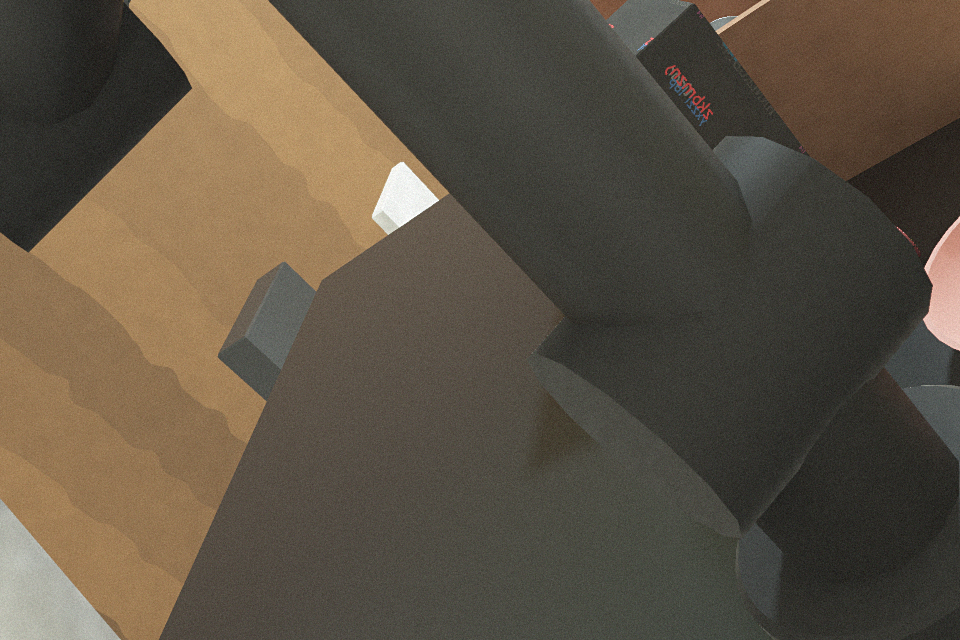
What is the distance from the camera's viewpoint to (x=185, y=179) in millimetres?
2982

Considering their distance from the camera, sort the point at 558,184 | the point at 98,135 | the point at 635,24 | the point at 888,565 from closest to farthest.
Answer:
the point at 558,184 < the point at 888,565 < the point at 98,135 < the point at 635,24

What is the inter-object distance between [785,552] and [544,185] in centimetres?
18.6

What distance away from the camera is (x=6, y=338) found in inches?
114.46

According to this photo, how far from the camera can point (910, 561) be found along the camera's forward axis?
1.380ft

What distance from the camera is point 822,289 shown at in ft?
1.230

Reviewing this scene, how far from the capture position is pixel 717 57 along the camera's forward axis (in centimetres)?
56.9

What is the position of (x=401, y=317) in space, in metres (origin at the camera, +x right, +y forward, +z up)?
(-0.069, 1.045, 0.002)

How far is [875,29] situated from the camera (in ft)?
2.107

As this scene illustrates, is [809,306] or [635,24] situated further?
[635,24]

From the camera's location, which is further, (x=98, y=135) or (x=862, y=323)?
(x=98, y=135)

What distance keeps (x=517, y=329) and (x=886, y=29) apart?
337 mm

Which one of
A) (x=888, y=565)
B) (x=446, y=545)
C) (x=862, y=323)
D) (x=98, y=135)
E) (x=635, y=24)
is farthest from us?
(x=446, y=545)

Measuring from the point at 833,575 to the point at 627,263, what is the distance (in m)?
0.155

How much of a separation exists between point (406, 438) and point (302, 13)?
551 millimetres

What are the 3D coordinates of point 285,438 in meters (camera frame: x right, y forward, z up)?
(-0.168, 1.030, -0.103)

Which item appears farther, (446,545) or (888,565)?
(446,545)

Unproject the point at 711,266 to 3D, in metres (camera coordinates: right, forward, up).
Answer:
(0.072, 0.370, 0.017)

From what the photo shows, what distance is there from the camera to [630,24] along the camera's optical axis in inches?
23.59

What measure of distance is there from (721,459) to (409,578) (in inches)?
15.33

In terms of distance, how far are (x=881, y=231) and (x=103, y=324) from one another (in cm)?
281.2

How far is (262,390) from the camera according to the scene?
2.322 meters

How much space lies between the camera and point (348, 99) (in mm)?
3085
